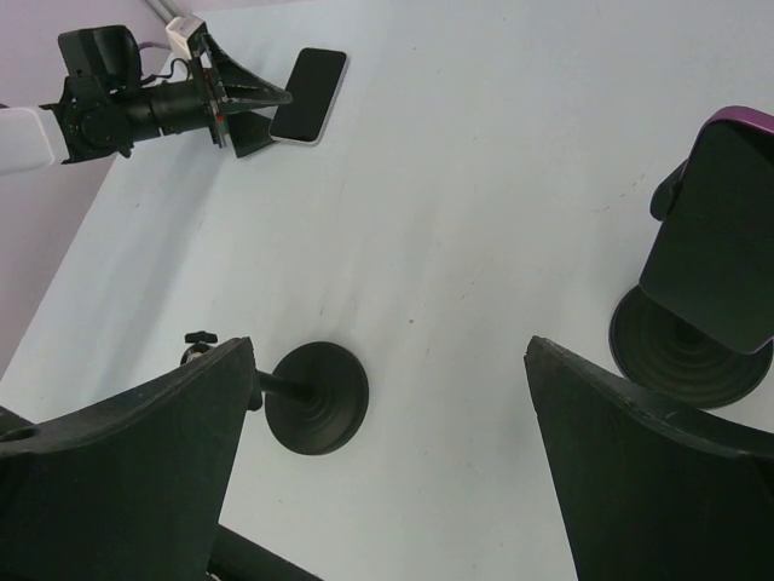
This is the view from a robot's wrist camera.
required jaw opening for the empty stand: 11 centimeters
the empty stand near column 317, row 413 to the phone near column 308, row 96 straight line: 42 centimeters
the phone camera range: 63 centimeters
